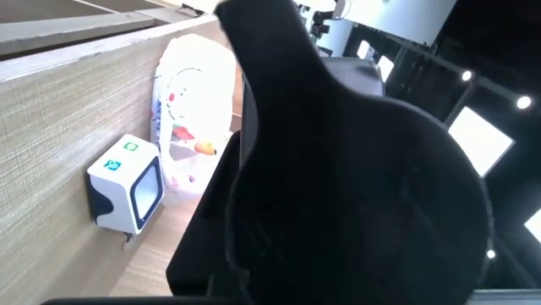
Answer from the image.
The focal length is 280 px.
**How far does the scanner @ x=127, y=195 lie from the point of view of this shot? [millimetres]**
363 millimetres

**How far does the surface at x=34, y=161 lie from the point of view of this shot? [millimetres]**
254 millimetres

**How far does the surface at x=182, y=74 lie from the point of view of this shot? [millimetres]**
471 millimetres

**How far does the surface at x=113, y=58 lie from the point of view of this shot? [millimetres]**
325 millimetres

